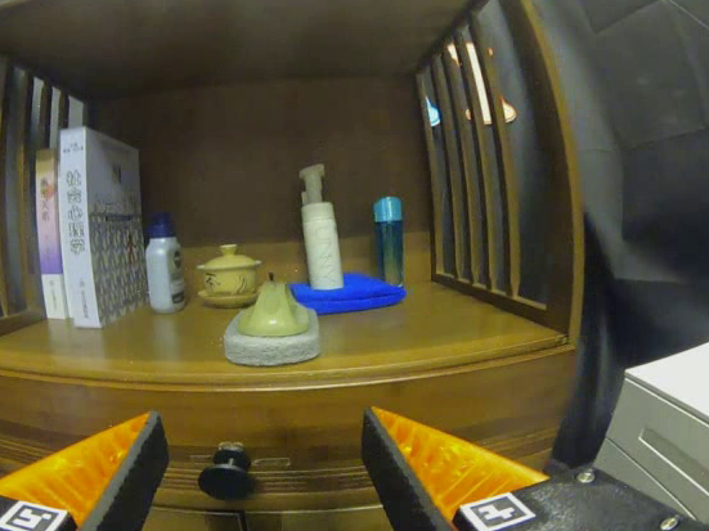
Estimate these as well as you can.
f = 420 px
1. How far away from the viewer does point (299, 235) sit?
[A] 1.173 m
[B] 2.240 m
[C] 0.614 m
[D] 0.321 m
[C]
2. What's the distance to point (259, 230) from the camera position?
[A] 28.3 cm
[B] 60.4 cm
[B]
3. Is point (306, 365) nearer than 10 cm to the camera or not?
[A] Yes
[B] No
[B]
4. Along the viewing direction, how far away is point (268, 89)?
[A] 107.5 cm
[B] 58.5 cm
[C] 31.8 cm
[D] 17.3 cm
[B]
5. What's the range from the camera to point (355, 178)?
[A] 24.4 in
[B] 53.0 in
[A]
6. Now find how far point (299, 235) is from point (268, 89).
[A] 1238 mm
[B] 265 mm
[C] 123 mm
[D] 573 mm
[B]
